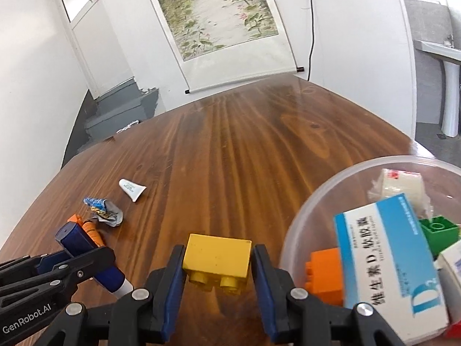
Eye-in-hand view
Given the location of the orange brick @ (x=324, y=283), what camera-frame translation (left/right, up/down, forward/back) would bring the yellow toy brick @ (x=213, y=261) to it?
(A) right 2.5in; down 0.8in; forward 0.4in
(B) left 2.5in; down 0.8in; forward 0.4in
A
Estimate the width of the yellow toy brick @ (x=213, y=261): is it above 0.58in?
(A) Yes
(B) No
A
